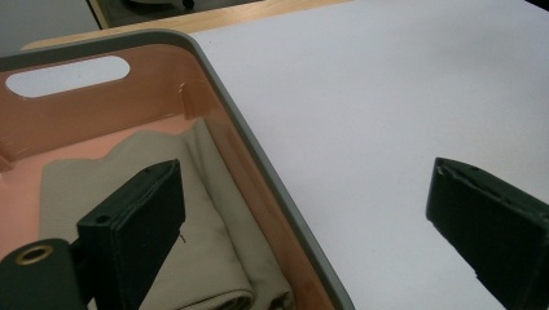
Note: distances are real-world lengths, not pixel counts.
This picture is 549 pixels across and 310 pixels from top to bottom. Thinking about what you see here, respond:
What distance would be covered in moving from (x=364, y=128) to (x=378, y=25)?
8.94 inches

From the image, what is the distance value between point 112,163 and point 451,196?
0.202 m

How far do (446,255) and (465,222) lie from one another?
17.3 centimetres

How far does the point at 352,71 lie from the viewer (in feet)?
1.155

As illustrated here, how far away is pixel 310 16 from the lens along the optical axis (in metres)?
0.434

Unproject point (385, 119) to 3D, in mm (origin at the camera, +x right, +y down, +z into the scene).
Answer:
(119, -39, 303)

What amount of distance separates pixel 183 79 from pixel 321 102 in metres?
0.148

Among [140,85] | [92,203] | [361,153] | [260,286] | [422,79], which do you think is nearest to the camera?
[260,286]

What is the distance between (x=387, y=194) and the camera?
0.246 m

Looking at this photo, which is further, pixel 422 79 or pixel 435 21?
pixel 435 21

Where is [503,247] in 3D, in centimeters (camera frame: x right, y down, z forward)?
(5.3, 2.1, 6.5)

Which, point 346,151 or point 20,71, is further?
point 346,151

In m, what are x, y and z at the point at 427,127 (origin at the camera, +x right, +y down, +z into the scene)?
(0.163, -0.030, 0.299)

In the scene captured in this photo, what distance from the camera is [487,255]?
6.9 cm

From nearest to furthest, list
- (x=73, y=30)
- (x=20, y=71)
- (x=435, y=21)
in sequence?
(x=20, y=71) < (x=435, y=21) < (x=73, y=30)

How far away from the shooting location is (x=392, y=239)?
221 mm

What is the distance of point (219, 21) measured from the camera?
450 millimetres

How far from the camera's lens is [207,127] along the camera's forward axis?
252 millimetres

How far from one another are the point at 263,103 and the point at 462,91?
0.800 ft

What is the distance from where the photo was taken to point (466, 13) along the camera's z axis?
464 millimetres

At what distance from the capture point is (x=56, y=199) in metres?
0.189

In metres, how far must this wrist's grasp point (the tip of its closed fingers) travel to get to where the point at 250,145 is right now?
0.053

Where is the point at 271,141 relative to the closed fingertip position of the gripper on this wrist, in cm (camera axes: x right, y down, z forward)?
(-1.3, -2.1, 16.2)

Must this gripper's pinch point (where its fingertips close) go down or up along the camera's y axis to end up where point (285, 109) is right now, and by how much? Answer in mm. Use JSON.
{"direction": "up", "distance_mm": 57}

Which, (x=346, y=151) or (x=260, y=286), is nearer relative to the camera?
(x=260, y=286)

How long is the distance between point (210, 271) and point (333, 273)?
69 mm

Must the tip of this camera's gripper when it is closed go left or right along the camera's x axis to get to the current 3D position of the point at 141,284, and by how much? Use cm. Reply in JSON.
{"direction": "left", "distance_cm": 4.3}
